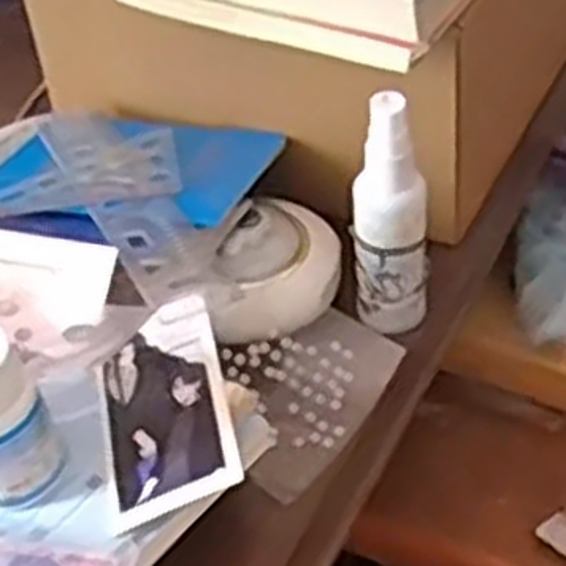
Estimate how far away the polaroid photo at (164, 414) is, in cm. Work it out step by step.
Opposite edges: (145, 319), (185, 507)
Physical size ≈ 6.9 cm
Size in the image = sqrt((185 - 145)^2 + (507 - 319)^2) = 192 px
Focal length ≈ 1160 px
Distance from the camera = focal length * physical size / size in the image = 1160 * 6.9 / 192 = 41.7 cm
